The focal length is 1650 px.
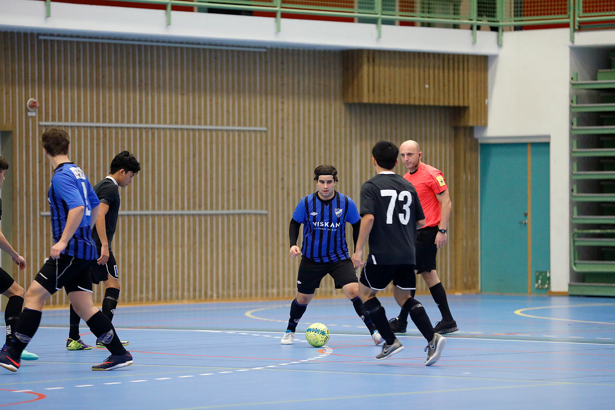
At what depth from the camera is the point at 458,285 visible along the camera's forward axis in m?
32.2

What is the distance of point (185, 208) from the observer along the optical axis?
2834cm

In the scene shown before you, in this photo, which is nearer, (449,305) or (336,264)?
(336,264)

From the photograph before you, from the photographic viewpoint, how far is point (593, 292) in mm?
29313

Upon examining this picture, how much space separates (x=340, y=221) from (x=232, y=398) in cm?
587

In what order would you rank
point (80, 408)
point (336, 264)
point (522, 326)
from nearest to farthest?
point (80, 408)
point (336, 264)
point (522, 326)

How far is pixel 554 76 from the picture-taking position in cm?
3027

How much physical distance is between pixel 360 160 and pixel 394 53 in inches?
83.1

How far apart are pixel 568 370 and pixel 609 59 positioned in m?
18.7

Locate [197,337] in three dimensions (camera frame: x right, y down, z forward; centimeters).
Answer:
(-122, 147, 1835)

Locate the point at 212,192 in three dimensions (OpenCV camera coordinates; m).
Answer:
(-1.65, -0.21, 28.72)

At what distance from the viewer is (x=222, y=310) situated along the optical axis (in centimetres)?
2546

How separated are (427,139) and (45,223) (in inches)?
343

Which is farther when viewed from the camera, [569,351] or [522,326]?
[522,326]

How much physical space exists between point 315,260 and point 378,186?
2716 mm

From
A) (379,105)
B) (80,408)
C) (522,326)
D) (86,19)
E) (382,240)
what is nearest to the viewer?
(80,408)

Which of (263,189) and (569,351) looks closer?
(569,351)

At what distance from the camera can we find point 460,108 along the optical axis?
1258 inches

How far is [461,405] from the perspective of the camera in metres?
10.3

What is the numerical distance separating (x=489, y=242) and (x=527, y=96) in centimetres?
320

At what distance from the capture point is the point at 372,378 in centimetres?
1248

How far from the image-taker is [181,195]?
1113 inches

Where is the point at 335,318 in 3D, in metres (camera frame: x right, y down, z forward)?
(0.39, 1.55, 22.47)
